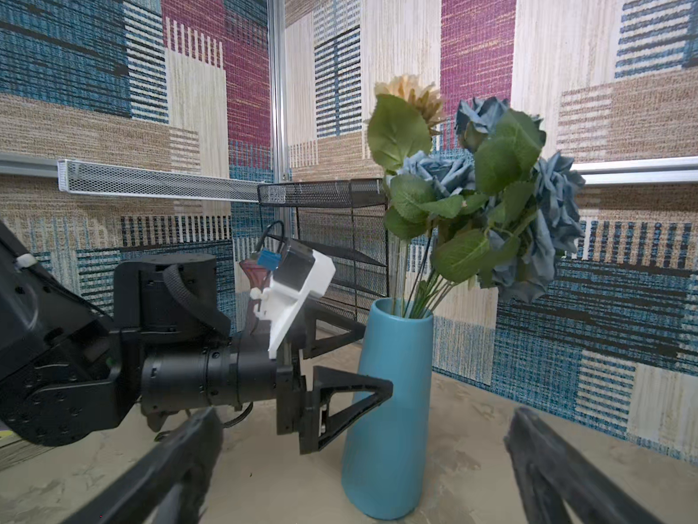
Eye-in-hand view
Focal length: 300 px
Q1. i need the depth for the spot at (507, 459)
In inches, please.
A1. Around 16.1 inches.

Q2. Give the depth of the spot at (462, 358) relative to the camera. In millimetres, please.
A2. Around 633 millimetres.

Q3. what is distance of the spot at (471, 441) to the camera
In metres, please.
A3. Around 0.444 metres.

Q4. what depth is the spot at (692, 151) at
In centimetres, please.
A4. Around 37.9 centimetres.

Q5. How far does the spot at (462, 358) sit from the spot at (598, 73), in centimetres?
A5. Around 52.1 centimetres.

